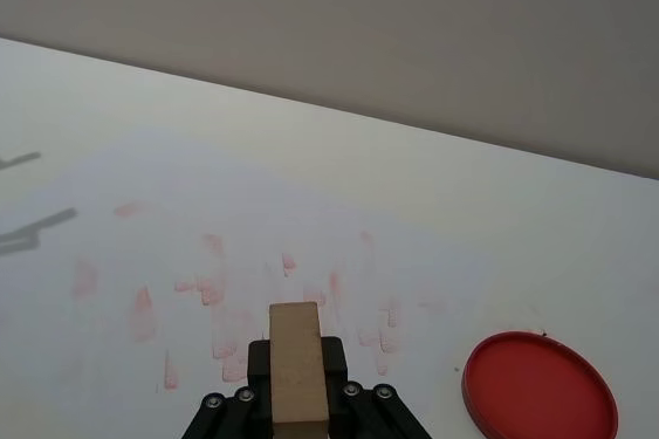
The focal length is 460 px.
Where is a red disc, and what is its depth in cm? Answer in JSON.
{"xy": [541, 398], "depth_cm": 22.1}
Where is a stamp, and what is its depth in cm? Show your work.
Pixel: (295, 345)
Edges: (271, 375), (324, 373)
Span in pixels = sqrt((324 - 271)**2 + (375 - 373)**2) = 53 px
Real span ~ 1.7 cm
Distance = focal length * real span / span in pixels = 460 * 1.7 / 53 = 14.8 cm
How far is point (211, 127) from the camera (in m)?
0.390
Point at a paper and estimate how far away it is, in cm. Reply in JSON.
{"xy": [251, 204], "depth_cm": 32.3}
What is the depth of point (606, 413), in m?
0.215
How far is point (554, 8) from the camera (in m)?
0.302
